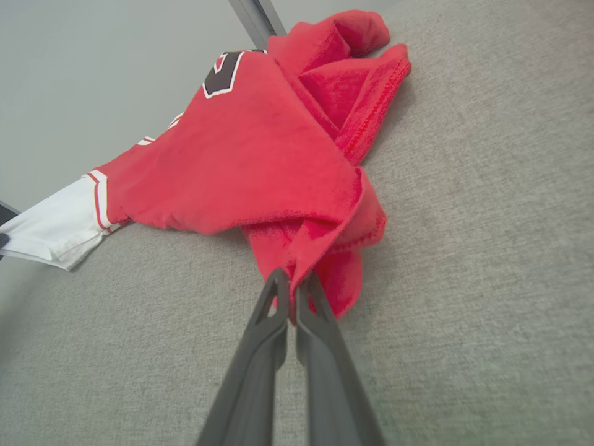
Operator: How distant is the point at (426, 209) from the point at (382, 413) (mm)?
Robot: Around 81 mm
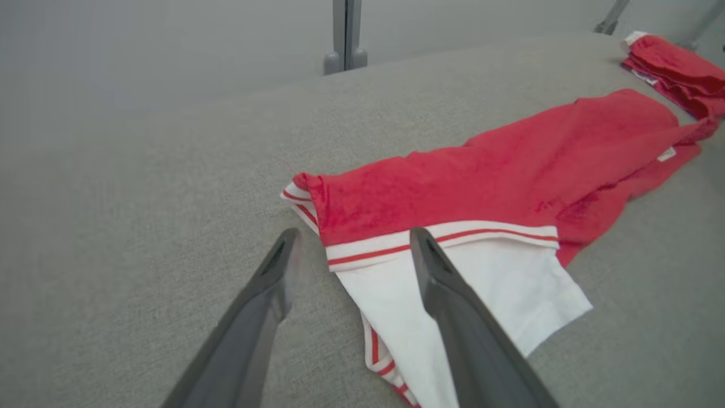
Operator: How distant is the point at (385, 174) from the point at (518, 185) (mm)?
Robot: Around 105 mm
